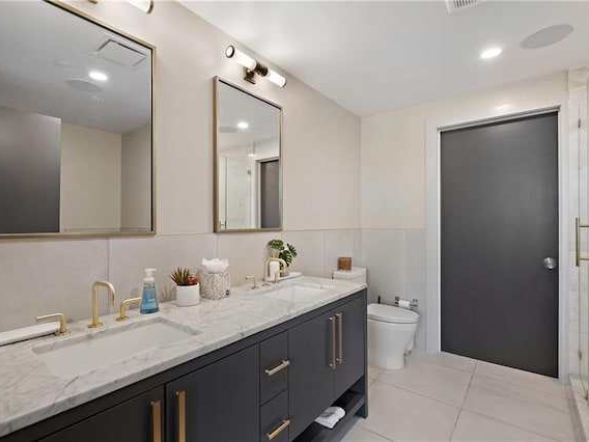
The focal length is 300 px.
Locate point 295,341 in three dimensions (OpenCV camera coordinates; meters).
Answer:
(0.00, 0.55, 1.39)

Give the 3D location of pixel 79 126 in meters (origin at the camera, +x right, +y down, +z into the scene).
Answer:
(-0.92, -0.40, 1.27)

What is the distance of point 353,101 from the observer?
295 cm

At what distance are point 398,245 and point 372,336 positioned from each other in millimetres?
954

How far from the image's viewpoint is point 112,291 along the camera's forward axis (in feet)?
3.75

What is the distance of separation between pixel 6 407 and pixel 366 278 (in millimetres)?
2868

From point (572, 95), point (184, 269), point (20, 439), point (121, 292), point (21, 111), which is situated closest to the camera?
point (20, 439)

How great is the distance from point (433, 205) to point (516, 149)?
79 cm

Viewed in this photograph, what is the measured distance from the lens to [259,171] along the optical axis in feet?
7.05

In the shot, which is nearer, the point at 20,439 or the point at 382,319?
the point at 20,439

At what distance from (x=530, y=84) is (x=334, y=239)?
2040mm

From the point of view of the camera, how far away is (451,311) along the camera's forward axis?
115 inches

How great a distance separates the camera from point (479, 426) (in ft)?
6.28

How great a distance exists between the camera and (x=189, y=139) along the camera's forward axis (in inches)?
65.2

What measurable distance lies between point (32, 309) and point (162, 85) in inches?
45.1

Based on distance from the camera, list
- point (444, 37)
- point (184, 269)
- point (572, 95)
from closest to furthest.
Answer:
point (184, 269)
point (444, 37)
point (572, 95)

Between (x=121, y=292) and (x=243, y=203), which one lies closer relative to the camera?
(x=121, y=292)

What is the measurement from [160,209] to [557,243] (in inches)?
115

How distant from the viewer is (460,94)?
2.82m

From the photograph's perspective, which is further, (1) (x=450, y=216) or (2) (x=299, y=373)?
(1) (x=450, y=216)

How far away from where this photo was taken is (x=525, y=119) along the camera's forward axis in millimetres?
2604

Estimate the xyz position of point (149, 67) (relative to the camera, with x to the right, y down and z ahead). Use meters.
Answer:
(-0.71, -0.75, 1.47)

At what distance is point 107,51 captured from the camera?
52.6 inches
